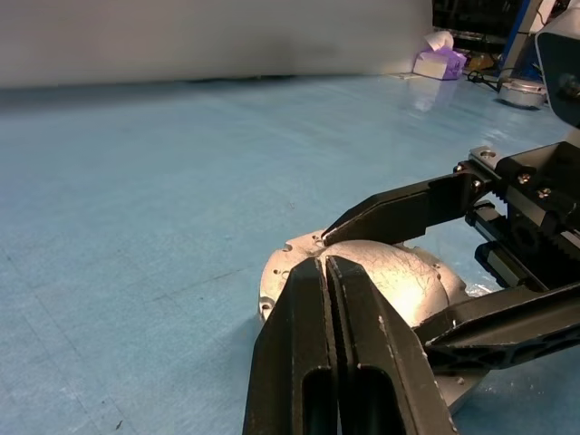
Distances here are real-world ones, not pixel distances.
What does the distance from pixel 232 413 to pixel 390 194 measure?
110mm

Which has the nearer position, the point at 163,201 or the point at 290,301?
the point at 290,301

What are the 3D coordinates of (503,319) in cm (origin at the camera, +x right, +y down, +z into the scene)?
(6.4, 2.9, 10.6)

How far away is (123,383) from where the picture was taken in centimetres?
14.2

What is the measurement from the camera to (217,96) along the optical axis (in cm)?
48.9

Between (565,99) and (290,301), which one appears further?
(565,99)

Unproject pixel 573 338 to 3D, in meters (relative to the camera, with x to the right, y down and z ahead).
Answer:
(0.084, 0.035, 0.105)

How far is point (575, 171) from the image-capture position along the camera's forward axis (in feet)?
0.43

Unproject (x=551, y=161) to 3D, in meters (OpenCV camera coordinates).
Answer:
(0.105, -0.024, 0.141)

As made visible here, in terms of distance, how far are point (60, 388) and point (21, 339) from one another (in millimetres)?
34

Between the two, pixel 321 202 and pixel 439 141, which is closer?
pixel 321 202

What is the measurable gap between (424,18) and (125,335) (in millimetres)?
1029

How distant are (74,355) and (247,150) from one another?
242 mm

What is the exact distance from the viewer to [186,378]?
0.482ft

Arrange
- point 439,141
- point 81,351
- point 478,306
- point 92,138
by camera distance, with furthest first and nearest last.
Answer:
1. point 439,141
2. point 92,138
3. point 81,351
4. point 478,306

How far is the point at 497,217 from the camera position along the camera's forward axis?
0.518ft

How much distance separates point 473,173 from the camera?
0.515 feet

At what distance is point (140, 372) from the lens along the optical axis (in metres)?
0.15

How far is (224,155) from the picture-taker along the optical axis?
0.34 meters

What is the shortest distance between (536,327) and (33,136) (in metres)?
0.39

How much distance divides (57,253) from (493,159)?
0.23 m

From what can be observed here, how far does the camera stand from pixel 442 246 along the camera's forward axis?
0.25 metres

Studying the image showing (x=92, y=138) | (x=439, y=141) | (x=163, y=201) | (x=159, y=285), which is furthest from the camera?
(x=439, y=141)
